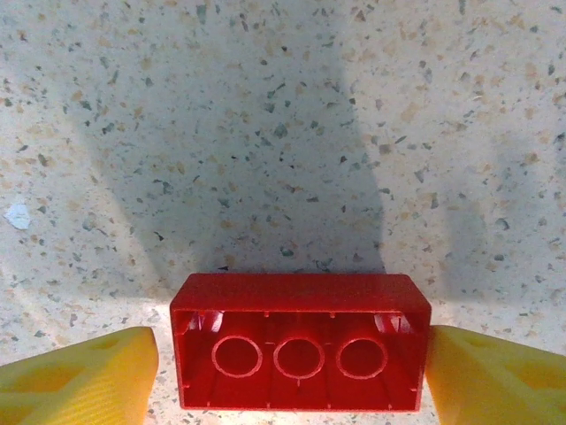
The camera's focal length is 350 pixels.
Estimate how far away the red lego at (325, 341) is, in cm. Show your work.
Physical span ≈ 6.3 cm
Edge pixels: (174, 340), (427, 343)
Span in the image = √((427 − 174)² + (343 − 340)²) = 253 px
Distance from the camera = focal length × physical span / span in the image = 350 × 6.3 / 253 = 8.7 cm
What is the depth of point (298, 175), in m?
0.098
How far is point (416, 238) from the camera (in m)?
0.102
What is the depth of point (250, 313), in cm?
9.3
